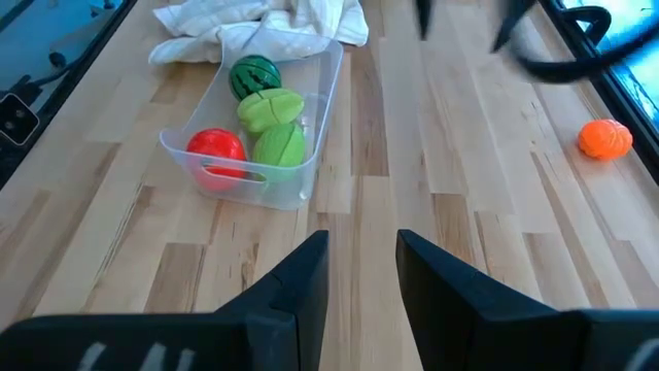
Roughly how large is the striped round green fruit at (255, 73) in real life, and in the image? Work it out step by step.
Real span ≈ 5.6 cm
Edges: (230, 82), (276, 67)
Span in the image = sqrt((276 - 230)^2 + (82 - 67)^2) = 48 px
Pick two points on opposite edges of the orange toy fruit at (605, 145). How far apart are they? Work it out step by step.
Real span ≈ 4.8 cm
Edges: (605, 120), (605, 160)
Span in the image = 160 - 120 = 40 px
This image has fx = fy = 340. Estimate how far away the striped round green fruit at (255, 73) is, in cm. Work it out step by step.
Distance from the camera = focal length * real span / span in the image = 340 * 5.6 / 48 = 39.7 cm
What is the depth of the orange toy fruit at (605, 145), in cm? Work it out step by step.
Distance from the camera = focal length * real span / span in the image = 340 * 4.8 / 40 = 40.8 cm
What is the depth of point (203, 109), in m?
0.398
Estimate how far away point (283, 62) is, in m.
0.478
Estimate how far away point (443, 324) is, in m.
0.071
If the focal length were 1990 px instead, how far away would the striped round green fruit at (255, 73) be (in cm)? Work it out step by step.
Distance from the camera = focal length * real span / span in the image = 1990 * 5.6 / 48 = 232.2 cm
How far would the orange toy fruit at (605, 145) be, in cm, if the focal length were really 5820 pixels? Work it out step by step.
Distance from the camera = focal length * real span / span in the image = 5820 * 4.8 / 40 = 698.4 cm
